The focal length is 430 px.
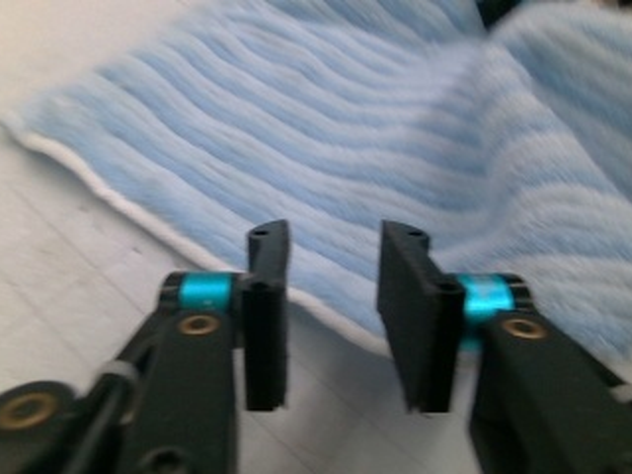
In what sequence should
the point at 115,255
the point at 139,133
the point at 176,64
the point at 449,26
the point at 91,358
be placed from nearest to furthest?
1. the point at 91,358
2. the point at 115,255
3. the point at 139,133
4. the point at 176,64
5. the point at 449,26

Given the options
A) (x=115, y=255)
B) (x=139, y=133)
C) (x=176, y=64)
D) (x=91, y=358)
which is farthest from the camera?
(x=176, y=64)

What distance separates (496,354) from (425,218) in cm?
10.0

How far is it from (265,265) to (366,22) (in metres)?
0.204

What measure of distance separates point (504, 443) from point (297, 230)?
0.097 m

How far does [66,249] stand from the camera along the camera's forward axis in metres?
0.130

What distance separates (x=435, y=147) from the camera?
17.9cm

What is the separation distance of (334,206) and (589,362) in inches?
4.22

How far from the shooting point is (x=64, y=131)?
0.156 meters

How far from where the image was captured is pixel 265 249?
8.8 centimetres

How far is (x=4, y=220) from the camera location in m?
0.132

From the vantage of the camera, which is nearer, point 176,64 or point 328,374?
point 328,374

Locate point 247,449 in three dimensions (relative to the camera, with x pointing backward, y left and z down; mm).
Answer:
(-107, 17, 54)

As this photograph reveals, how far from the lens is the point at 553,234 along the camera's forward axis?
5.00 inches

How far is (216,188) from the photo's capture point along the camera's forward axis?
157 millimetres

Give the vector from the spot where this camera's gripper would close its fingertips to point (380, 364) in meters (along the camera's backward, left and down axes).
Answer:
(-0.014, -0.016, 0.030)

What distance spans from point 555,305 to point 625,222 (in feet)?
0.116

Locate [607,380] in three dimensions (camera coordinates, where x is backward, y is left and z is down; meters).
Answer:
(-0.065, -0.043, 0.021)

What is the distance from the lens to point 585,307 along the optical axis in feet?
0.358

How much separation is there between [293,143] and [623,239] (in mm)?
117

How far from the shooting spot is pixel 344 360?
12.8 cm

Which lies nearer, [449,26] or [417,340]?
[417,340]

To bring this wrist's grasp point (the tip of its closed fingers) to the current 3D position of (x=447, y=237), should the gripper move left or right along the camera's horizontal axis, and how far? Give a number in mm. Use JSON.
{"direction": "right", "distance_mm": 43}

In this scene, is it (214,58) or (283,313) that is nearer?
(283,313)

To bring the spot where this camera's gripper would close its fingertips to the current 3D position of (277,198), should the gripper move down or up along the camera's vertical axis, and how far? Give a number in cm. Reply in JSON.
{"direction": "up", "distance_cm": 2.2}

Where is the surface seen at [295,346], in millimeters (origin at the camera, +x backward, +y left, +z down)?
(-128, 6, 33)

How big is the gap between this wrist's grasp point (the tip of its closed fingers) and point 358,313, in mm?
19
